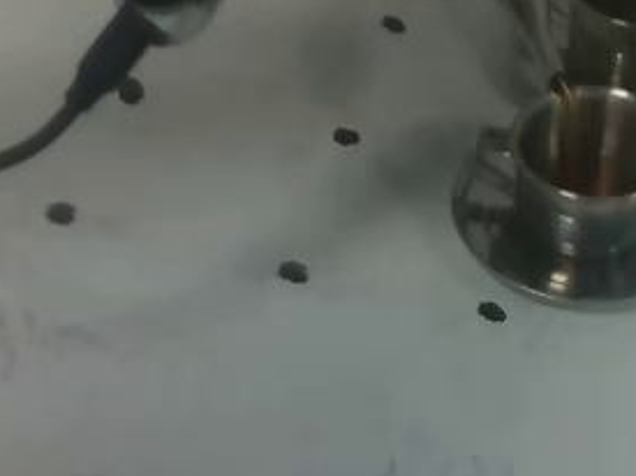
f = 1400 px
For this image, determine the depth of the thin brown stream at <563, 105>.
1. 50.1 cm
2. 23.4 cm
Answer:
1. 50.1 cm
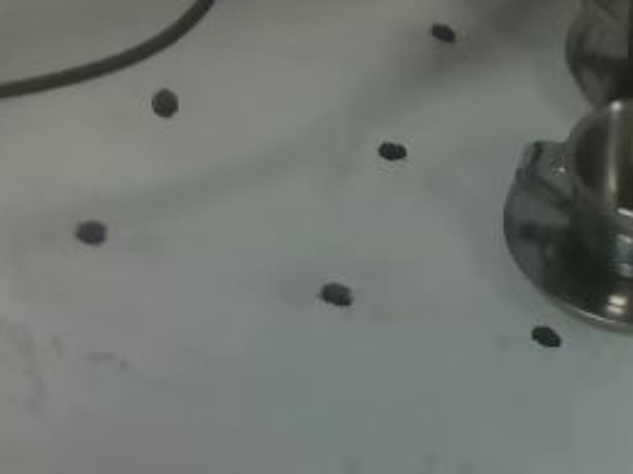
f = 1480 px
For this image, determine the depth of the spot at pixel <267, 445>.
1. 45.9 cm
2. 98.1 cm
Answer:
1. 45.9 cm
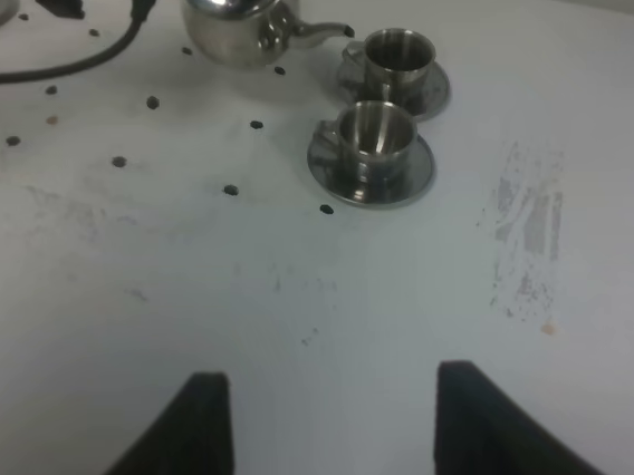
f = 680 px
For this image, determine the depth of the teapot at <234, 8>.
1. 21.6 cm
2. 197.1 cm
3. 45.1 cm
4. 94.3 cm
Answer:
3. 45.1 cm
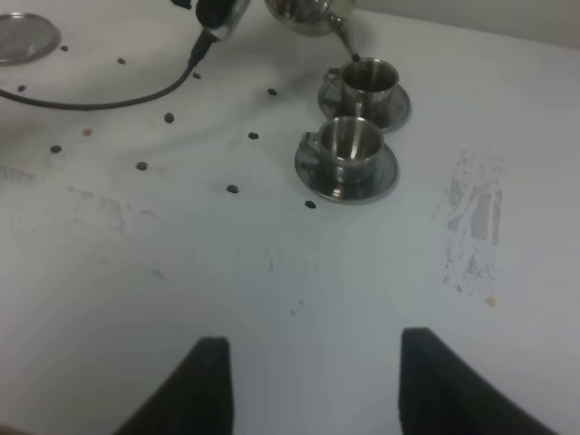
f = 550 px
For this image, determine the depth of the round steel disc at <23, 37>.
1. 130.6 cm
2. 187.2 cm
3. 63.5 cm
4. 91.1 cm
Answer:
3. 63.5 cm
